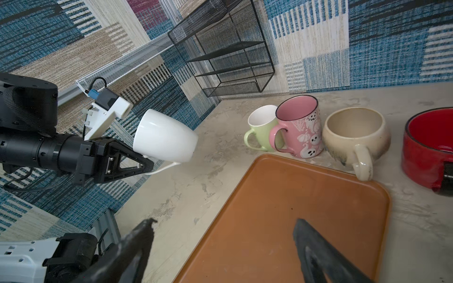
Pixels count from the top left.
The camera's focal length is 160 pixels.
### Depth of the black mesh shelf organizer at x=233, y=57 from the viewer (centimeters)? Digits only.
70.2

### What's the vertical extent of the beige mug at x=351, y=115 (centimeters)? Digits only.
8.8

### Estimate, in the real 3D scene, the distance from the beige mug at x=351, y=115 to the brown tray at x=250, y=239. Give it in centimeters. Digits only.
30.5

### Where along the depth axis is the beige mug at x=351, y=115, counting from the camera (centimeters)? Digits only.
31.5

